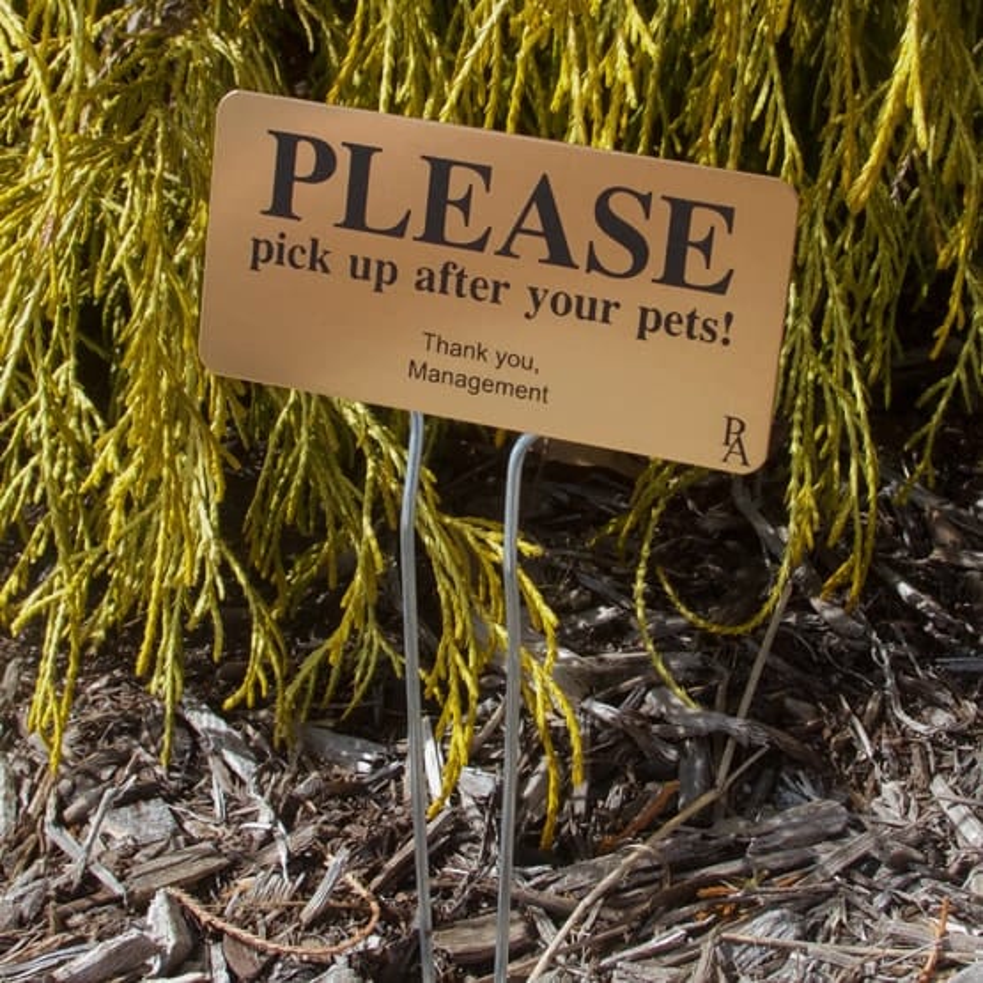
The physical width of the wood chip near (x=176, y=870) comes out to 0.01 metres.
By my estimate, the metal stake near (x=415, y=695) is 0.55 metres from the camera.
The segment joining the wood chip near (x=176, y=870) and the dry twig near (x=284, y=946) has a length of 0.05 metres.
The longest measurement of the wood chip near (x=176, y=870) is around 0.03 metres.
The estimated depth of the dry twig near (x=284, y=946) from the camera is 0.60 metres.
